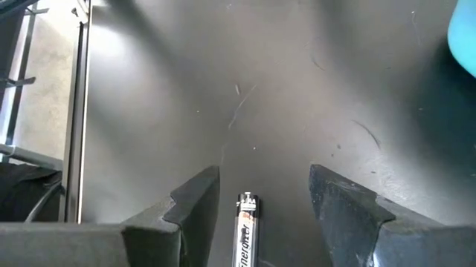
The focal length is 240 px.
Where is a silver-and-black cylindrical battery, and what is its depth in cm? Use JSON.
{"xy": [245, 241], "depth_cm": 14.8}
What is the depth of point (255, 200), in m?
0.157
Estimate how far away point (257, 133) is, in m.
0.183
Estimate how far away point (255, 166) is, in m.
0.175
